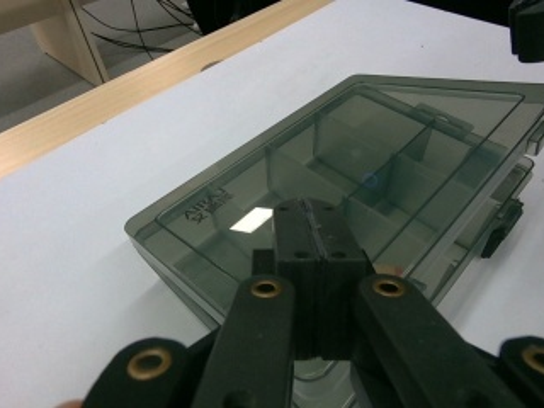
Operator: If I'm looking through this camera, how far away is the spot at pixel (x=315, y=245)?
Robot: 8.6cm
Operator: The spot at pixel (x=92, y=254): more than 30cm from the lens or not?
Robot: No
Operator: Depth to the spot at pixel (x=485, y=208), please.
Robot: 19.5cm
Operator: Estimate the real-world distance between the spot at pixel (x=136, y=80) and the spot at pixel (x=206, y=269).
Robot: 31.7cm
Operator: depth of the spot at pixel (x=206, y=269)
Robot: 17.4cm
